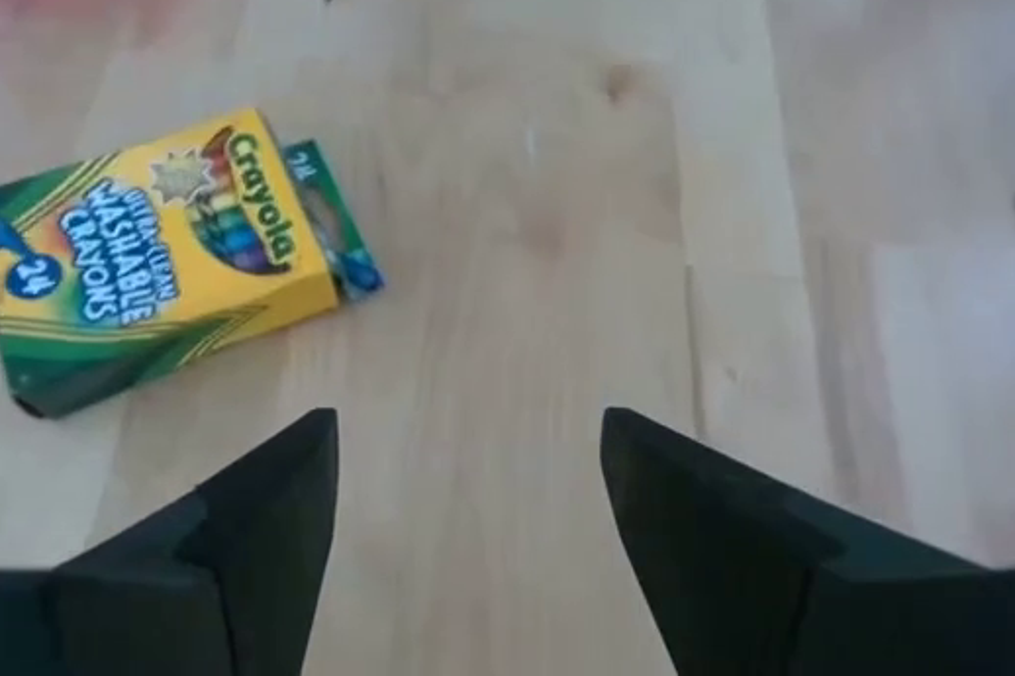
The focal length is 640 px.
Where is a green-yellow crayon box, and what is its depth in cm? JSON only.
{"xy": [169, 245], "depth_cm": 19.8}
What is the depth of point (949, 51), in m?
0.290
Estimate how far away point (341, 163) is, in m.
0.245
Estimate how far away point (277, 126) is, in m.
0.250
